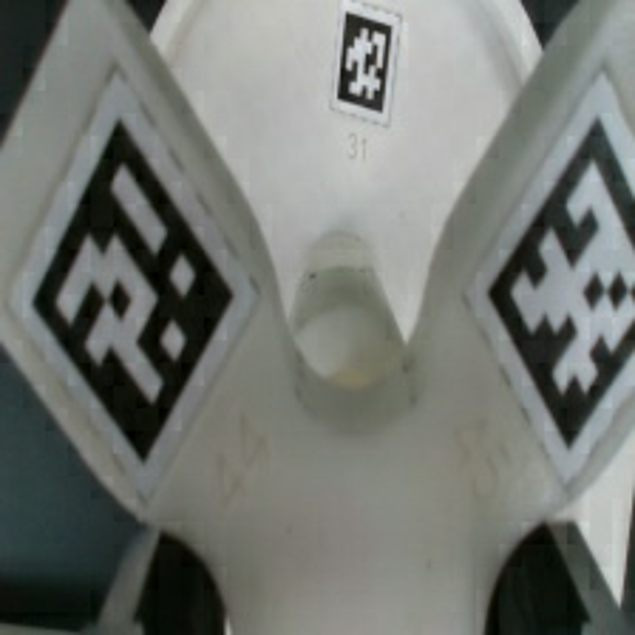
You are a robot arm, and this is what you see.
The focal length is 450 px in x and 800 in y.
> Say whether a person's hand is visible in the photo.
No, there is no person's hand visible.
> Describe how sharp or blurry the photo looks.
The photo is somewhat soft and low in resolution, though the bold black-and-white patterns are still clear.
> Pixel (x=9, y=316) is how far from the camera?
63 mm.
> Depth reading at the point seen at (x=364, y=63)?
192 mm.
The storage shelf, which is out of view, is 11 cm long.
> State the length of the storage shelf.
The storage shelf is 11 cm long.
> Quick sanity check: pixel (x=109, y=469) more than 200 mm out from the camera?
No.
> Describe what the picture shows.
Two pale gripper fingers with black-and-white square markers frame a white rounded surface that has a smaller marker and an upright pale cylinder-like part in the middle.
